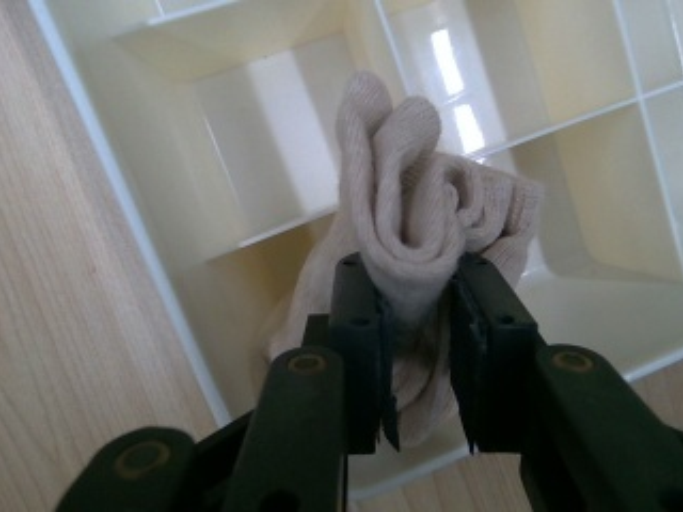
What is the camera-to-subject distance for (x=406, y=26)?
167 millimetres

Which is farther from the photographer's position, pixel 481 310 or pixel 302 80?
pixel 302 80

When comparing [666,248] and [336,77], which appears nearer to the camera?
[666,248]

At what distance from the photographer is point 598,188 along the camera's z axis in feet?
0.519

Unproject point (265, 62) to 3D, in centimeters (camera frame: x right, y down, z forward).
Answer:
(-2.6, -6.7, 16.3)

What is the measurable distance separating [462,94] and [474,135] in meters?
0.016

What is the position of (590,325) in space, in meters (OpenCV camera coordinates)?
(0.076, 0.021, 0.137)

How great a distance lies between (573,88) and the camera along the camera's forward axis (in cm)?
15.2

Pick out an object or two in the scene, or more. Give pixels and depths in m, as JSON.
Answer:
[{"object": "rolled beige sock", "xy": [421, 208], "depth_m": 0.089}]

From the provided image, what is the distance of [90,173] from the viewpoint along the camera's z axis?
6.50 inches

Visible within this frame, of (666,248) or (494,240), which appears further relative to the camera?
(666,248)

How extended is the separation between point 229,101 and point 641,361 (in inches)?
5.82

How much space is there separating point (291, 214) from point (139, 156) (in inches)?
2.88

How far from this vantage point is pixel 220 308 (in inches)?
4.65

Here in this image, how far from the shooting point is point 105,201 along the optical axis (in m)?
0.167

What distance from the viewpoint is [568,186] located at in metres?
0.174

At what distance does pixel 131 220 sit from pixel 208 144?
0.261ft

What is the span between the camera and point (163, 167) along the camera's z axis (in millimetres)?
115
